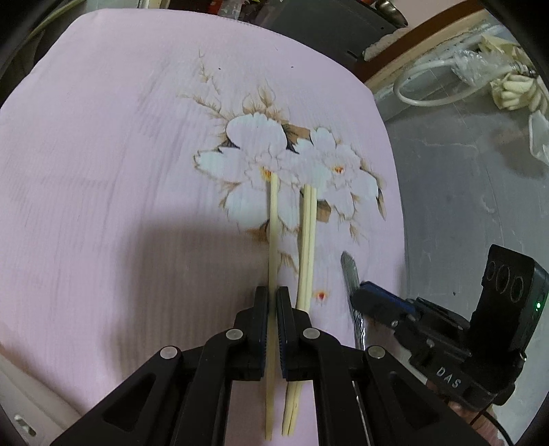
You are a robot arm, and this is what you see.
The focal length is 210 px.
(1) Which is at a greater distance from the camera, pixel x=358, y=183 or pixel x=325, y=336?
a. pixel x=325, y=336 b. pixel x=358, y=183
Solution: b
(2) In terms of depth, which comes first from the camera: pixel x=225, y=70 or pixel x=447, y=288?
a. pixel x=225, y=70 b. pixel x=447, y=288
Solution: a
(3) In the actual world, pixel x=227, y=297 is how far from pixel x=225, y=70?
a. 28.8 centimeters b. 19.2 centimeters c. 12.7 centimeters d. 43.3 centimeters
Solution: b
(4) Along the viewing direction, how far away is pixel x=105, y=270?
a. 8.7 centimeters b. 16.9 centimeters c. 4.5 centimeters d. 32.7 centimeters
Solution: a
